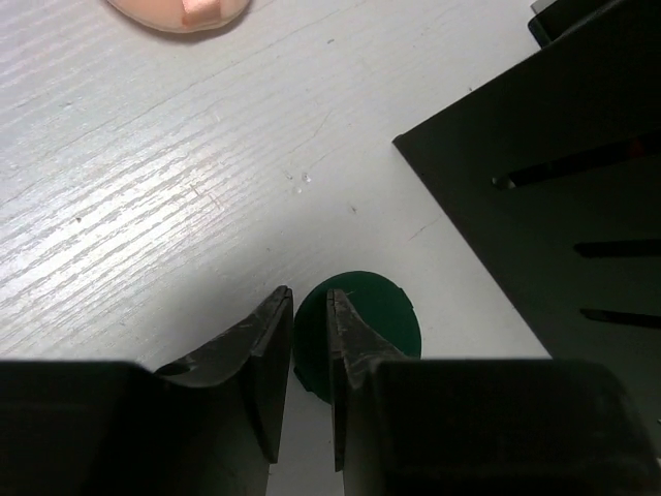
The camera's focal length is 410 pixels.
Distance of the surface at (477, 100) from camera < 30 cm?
Yes.
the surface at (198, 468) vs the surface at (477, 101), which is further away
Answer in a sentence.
When the surface at (198, 468) and the surface at (477, 101) are compared by camera distance, the farther is the surface at (477, 101).
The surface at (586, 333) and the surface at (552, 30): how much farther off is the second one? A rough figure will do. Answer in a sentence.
How much farther the surface at (552, 30) is than the surface at (586, 333) from the camera: 3 cm.
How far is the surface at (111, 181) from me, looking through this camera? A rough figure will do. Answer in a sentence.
In camera coordinates, the surface at (111, 181) has a depth of 13 cm.
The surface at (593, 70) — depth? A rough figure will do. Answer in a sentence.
Along the camera's viewing axis, the surface at (593, 70) is 9 cm out.
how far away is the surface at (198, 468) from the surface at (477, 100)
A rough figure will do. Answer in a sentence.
Measured point to point, the surface at (477, 100) and the surface at (198, 468) are 12 cm apart.
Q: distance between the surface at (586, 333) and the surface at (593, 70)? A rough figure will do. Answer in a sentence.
The segment joining the surface at (586, 333) and the surface at (593, 70) has a length of 11 cm.
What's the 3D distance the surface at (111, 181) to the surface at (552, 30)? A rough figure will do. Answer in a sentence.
distance from the surface at (111, 181) to the surface at (552, 30) is roughly 21 cm
